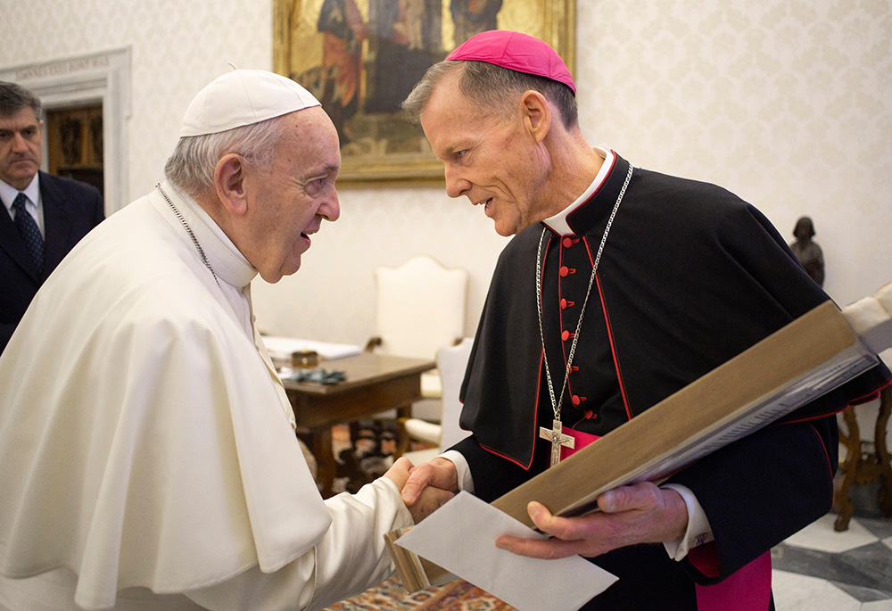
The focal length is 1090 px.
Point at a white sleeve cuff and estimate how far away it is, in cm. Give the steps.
Pixel: (694, 525)
Edges: (682, 559), (689, 489)
Size in the image = sqrt((689 - 682)**2 + (559 - 489)**2) = 70 px
True size ~ 9.0 cm
Distance from the camera = focal length * true size / size in the image = 1090 * 9.0 / 70 = 140.1 cm
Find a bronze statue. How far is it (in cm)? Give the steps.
Pixel: (808, 250)
Edges: (799, 218), (819, 285)
Size in the image = sqrt((819 - 799)**2 + (285 - 218)**2) = 70 px
True size ~ 24.1 cm
Distance from the camera = focal length * true size / size in the image = 1090 * 24.1 / 70 = 375.3 cm
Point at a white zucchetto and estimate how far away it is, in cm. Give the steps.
Pixel: (243, 102)
Edges: (183, 118), (308, 91)
Size in the image = sqrt((308 - 183)**2 + (118 - 91)**2) = 128 px
True size ~ 18.5 cm
Distance from the camera = focal length * true size / size in the image = 1090 * 18.5 / 128 = 157.5 cm
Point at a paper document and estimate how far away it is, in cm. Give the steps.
Pixel: (299, 344)
Edges: (263, 343), (361, 350)
Size in the image = sqrt((361 - 263)**2 + (350 - 343)**2) = 98 px
True size ~ 38.1 cm
Distance from the camera = focal length * true size / size in the image = 1090 * 38.1 / 98 = 423.8 cm
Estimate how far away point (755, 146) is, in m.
3.980
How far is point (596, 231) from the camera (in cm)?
165.7
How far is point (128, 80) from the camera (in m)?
5.975
